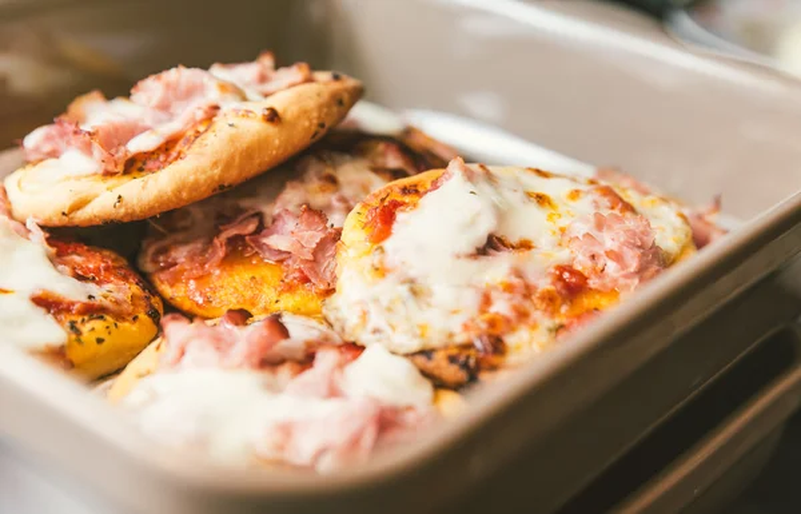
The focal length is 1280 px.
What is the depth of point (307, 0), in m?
0.550
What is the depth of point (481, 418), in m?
0.260
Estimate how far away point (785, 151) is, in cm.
44.2
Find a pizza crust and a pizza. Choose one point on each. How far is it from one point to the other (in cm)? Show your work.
Pizza crust: pixel (198, 166), depth ~ 37.2 cm
Pizza: pixel (494, 263), depth ~ 34.1 cm
Gap in the image plane ~ 8.8 cm
Depth gap = 37.2 - 34.1 = 3.1 cm
Distance = sqrt(gap in the image plane**2 + depth gap**2) = sqrt(8.8**2 + 3.1**2) = 9.3 cm
